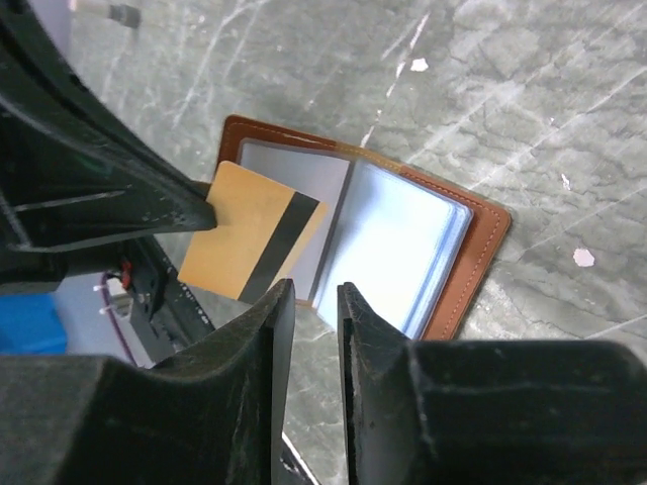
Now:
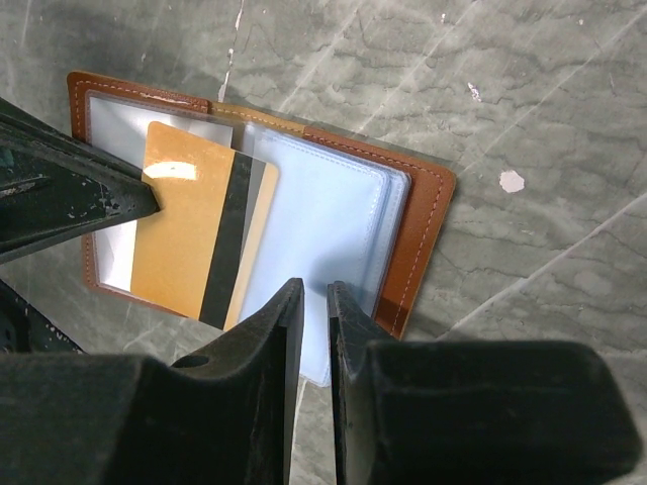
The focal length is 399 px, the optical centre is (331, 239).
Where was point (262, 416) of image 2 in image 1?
on the gripper
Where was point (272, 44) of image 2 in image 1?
[412, 113]
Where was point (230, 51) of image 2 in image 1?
[379, 111]
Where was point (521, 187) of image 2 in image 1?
[590, 264]
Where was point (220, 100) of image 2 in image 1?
[362, 145]
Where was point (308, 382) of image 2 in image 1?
hidden
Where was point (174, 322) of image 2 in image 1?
hidden
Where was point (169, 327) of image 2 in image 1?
hidden
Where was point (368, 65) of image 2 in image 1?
[484, 144]
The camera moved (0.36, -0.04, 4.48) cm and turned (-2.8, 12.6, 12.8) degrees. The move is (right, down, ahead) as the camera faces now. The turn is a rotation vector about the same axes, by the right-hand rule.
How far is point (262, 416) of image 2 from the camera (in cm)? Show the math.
Same point in image 1: it moves with the camera, so can't triangulate
Depth ≈ 6.9 cm
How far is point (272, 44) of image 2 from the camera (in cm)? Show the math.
Same point in image 1: (412, 113)
Lens distortion: small
Without the rotation = (412, 113) rotated by (2.8, -12.6, -12.8) degrees = (292, 88)
Shift in y = 88 - 44 = 44 px
Pixels from centre = 88 - 239 = -151 px
Depth = (focal length * move down - pixels from centre * move ahead) / shift = (399 * (-0.04) - (-151) * 4.48) / 44 = (-15.96 - (-676.48)) / 44 = 660.52 / 44 = 15.0 cm
